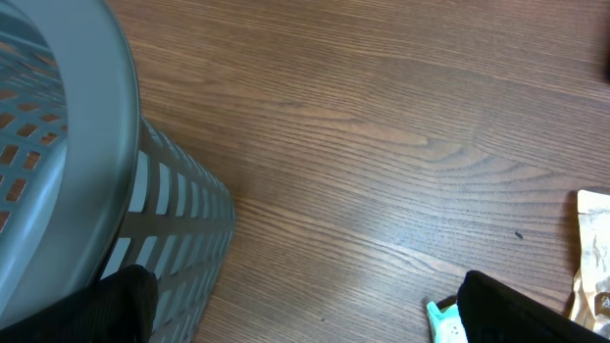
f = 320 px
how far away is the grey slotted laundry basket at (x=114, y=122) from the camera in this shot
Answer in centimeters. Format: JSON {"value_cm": 8.5}
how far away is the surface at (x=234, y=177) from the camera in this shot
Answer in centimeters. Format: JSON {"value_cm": 36.7}
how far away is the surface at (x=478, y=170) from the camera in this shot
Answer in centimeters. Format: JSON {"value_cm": 34.2}
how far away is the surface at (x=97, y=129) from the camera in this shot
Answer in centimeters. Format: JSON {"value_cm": 8.5}
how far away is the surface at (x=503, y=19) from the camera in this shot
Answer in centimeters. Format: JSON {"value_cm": 37.2}
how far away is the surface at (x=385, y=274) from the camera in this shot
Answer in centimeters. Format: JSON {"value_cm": 33.1}
